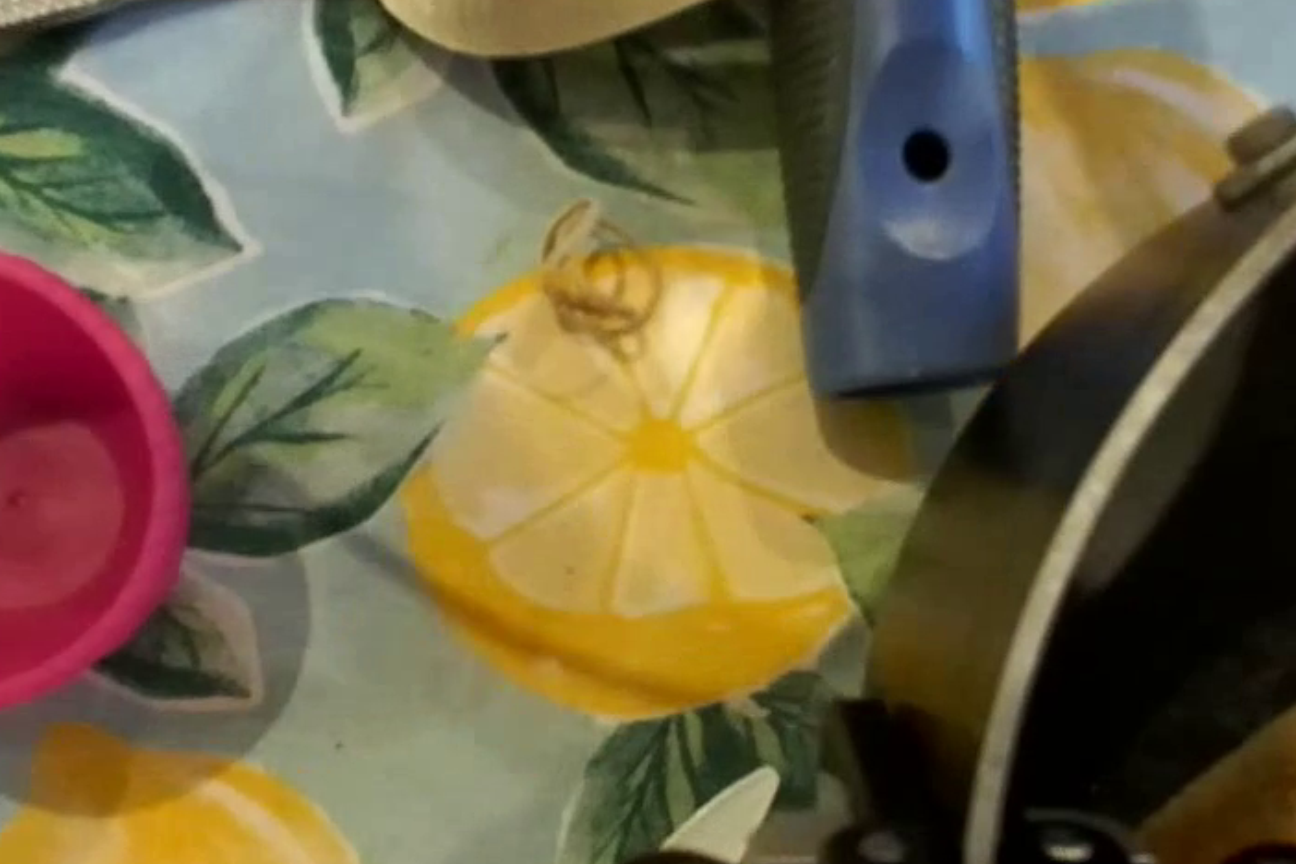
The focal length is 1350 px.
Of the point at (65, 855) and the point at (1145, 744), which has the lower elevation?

The point at (65, 855).

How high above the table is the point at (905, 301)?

0.025 m.

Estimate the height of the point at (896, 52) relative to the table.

0.028 m.

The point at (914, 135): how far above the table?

0.025 m.

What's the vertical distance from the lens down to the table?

0.209 m.

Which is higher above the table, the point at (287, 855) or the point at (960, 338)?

The point at (960, 338).

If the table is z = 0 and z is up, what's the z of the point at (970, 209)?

0.026 m.

